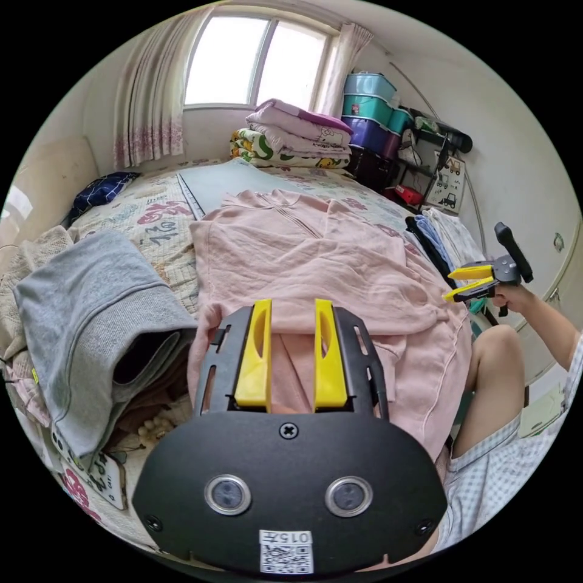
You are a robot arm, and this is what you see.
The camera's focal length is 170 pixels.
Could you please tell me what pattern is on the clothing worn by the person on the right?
It has a light checked pattern.

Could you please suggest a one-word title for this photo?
Laundry

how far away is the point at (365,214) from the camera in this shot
29.8 inches.

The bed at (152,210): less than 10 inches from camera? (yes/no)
No.

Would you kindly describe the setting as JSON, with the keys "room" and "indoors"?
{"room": "bedroom", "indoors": true}

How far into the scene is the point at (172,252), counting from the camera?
14.4 inches.

